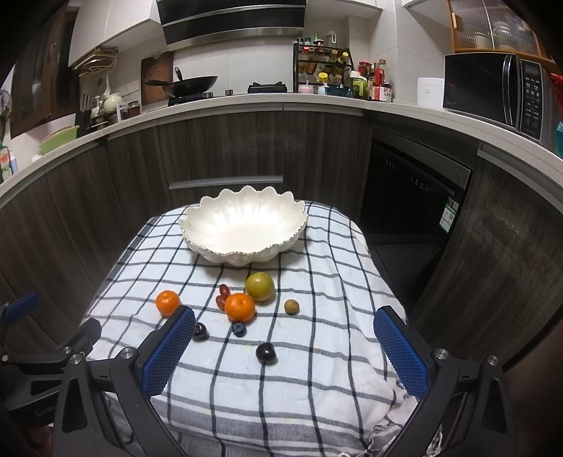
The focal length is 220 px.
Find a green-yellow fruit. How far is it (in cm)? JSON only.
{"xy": [259, 286], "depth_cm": 32.9}
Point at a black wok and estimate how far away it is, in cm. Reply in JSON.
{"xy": [192, 86], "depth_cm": 83.6}
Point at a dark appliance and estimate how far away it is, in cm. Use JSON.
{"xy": [415, 187], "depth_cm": 56.2}
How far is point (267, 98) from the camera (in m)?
0.734
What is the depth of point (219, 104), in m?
0.732
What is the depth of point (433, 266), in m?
0.499
